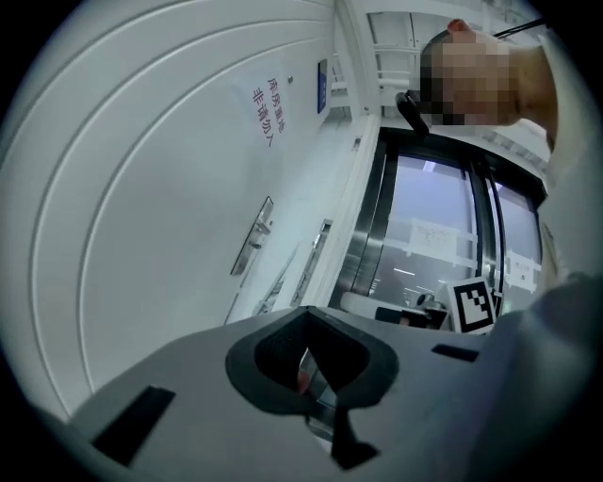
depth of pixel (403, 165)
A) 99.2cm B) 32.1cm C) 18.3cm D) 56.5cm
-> A)
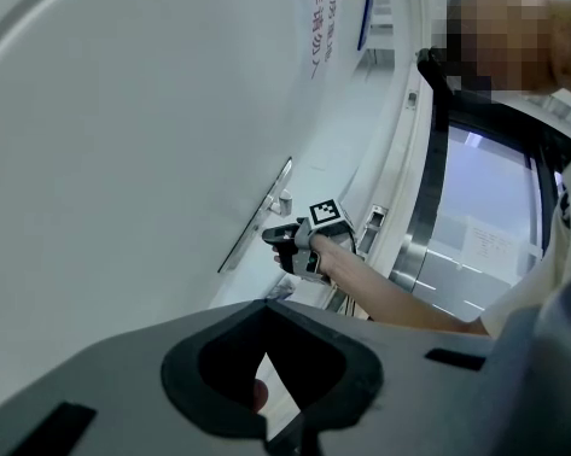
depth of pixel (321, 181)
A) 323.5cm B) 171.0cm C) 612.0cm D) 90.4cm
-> D)
